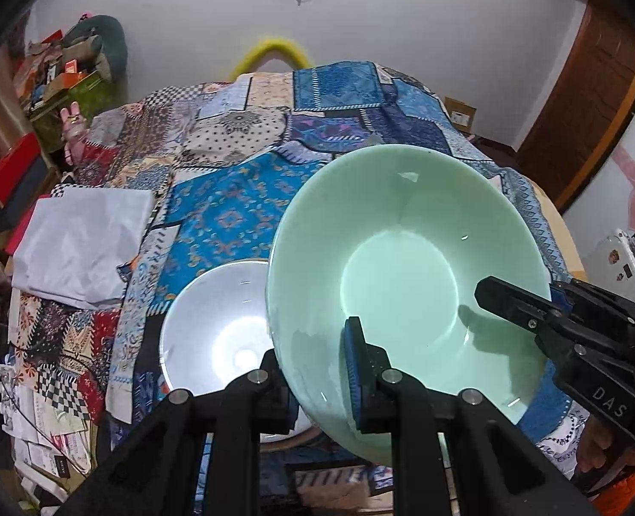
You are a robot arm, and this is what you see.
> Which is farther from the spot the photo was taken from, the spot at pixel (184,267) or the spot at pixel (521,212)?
the spot at pixel (521,212)
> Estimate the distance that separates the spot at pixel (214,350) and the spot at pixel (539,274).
about 24.4 cm
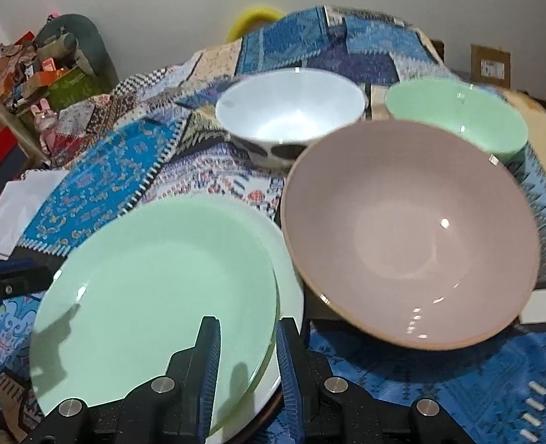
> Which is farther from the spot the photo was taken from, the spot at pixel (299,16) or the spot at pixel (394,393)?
the spot at pixel (299,16)
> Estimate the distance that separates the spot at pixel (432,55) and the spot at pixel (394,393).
about 70.5 cm
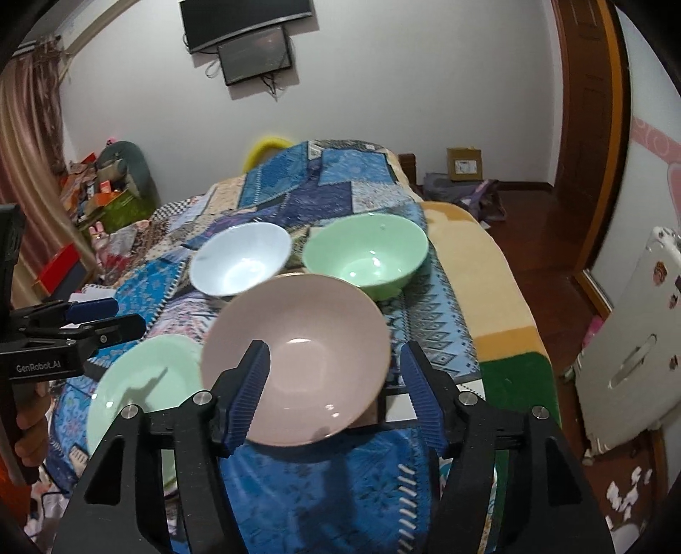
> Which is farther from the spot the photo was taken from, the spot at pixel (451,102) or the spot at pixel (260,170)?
the spot at pixel (451,102)
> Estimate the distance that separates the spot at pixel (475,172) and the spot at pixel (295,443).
about 154.7 cm
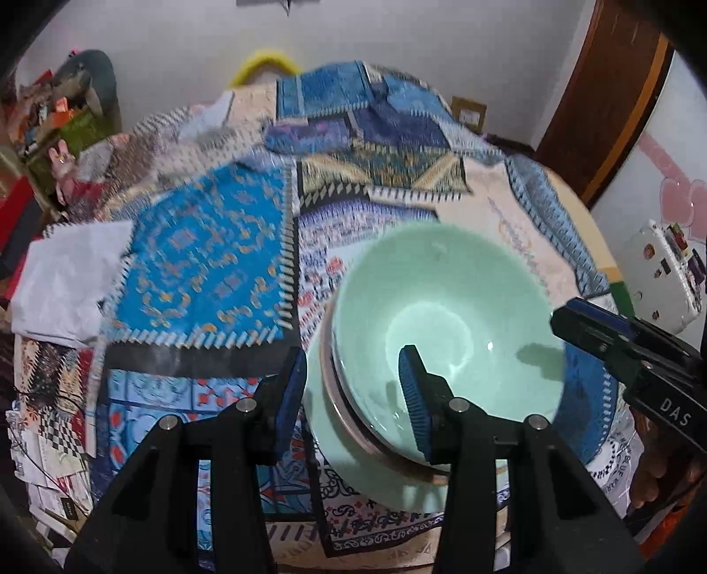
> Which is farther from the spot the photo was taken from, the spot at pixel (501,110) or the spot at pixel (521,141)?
the spot at pixel (521,141)
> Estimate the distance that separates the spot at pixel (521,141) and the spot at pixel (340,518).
about 265.5 cm
